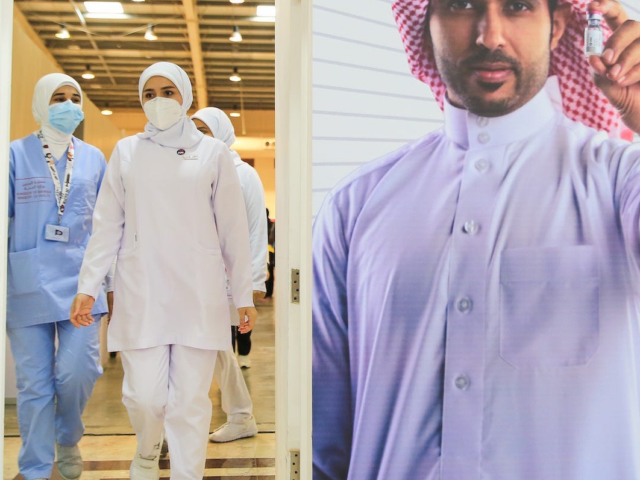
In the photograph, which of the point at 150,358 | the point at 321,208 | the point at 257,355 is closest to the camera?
the point at 321,208

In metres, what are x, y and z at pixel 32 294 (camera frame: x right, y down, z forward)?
(-1.16, 0.22, 3.08)

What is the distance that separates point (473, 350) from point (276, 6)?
1.58 meters

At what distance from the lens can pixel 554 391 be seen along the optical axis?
2.43m

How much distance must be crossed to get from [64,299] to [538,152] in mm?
1938

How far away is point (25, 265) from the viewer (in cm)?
309

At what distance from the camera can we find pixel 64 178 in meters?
3.25

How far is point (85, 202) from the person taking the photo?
3.28m

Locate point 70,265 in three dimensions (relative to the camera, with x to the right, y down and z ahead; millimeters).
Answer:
(-1039, 104, 3186)

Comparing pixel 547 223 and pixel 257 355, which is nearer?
pixel 547 223

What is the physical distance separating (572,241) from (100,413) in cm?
318

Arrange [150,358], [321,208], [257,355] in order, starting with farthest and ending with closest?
[257,355] > [150,358] > [321,208]

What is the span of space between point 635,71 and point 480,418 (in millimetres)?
1222

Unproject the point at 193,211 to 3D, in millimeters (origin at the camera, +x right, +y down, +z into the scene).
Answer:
(-477, -110, 2889)

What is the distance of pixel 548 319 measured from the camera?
2424mm

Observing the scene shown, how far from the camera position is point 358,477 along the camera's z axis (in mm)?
2392

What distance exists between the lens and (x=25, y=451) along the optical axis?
3.11m

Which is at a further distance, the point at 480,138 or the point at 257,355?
the point at 257,355

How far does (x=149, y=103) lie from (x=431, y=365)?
1440mm

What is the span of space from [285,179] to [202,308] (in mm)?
566

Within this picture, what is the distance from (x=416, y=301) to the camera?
238cm

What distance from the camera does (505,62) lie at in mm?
2400
